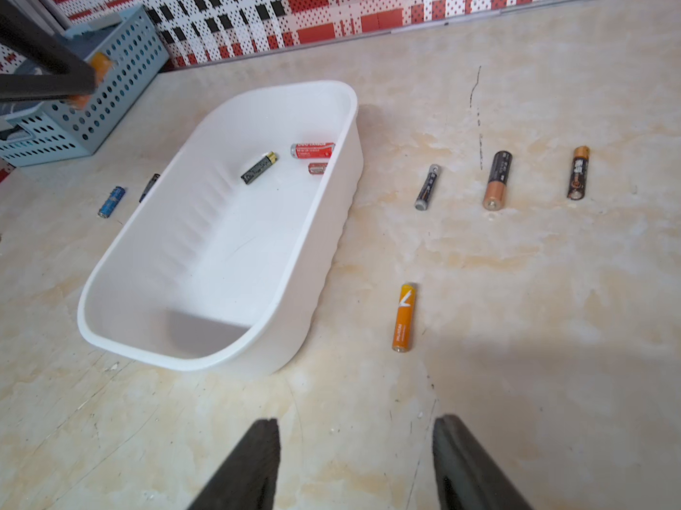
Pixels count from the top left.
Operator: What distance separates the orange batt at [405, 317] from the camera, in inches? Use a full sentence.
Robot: Along the camera's viewing axis, the orange batt at [405, 317] is 8.4 in out.
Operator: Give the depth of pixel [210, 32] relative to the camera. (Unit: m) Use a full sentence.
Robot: From the viewpoint of this photo, pixel [210, 32] is 0.610 m away.
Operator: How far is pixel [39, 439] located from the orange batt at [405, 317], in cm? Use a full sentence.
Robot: The 3D distance between pixel [39, 439] and the orange batt at [405, 317] comes to 30.1 cm.
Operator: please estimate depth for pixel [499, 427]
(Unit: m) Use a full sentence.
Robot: Pixel [499, 427] has a depth from the camera of 0.171 m.
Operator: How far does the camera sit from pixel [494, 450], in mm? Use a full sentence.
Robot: From where the picture was taken, pixel [494, 450] is about 166 mm away.
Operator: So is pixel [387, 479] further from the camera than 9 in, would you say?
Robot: no
